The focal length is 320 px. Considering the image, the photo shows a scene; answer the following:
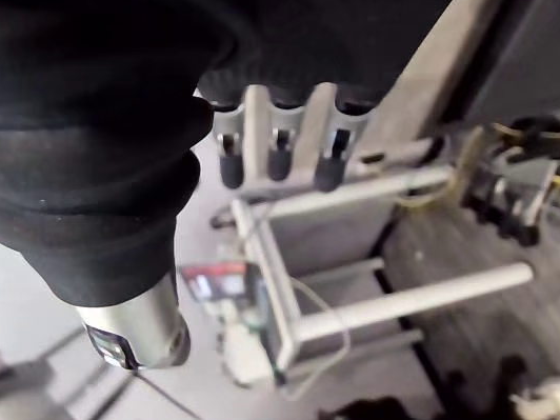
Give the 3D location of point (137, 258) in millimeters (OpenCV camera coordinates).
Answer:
(-46, 16, 99)

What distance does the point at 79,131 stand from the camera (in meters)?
0.06

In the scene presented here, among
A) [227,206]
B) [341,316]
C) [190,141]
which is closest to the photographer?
[190,141]

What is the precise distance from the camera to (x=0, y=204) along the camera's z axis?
0.07 metres

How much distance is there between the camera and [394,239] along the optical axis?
1.57m

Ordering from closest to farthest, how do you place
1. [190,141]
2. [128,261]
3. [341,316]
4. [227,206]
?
[190,141]
[128,261]
[341,316]
[227,206]

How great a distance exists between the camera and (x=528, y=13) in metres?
0.23

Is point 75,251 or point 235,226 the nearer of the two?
point 75,251

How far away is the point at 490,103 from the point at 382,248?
4.845 ft

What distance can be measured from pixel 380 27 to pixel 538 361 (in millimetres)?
1296

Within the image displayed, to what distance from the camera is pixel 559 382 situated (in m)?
0.87

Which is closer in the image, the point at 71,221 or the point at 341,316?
the point at 71,221

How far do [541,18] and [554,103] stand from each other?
143 millimetres

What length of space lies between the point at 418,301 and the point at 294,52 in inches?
37.60

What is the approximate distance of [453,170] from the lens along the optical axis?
3.491ft

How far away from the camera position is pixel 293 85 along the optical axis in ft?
0.28

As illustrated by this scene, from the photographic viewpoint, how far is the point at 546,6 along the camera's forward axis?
0.748ft

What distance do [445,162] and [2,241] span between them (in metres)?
1.19

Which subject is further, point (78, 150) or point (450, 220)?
point (450, 220)

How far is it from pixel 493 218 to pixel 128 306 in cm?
107.7

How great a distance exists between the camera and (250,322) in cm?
117.6

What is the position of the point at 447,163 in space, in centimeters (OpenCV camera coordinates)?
(54.7, -15.1, 107.9)

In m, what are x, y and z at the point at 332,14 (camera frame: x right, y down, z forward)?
(0.008, -0.031, 0.050)
